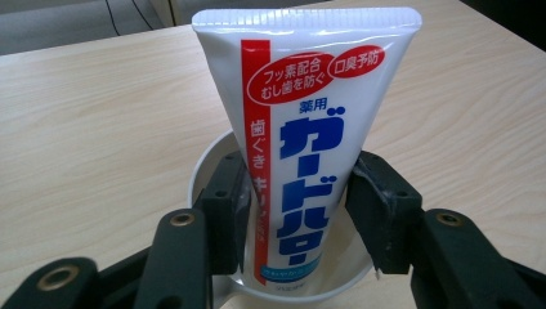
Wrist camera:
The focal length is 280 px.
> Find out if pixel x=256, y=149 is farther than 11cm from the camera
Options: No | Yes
No
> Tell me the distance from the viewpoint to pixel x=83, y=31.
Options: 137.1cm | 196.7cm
137.1cm
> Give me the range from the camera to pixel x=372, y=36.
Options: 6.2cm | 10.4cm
6.2cm
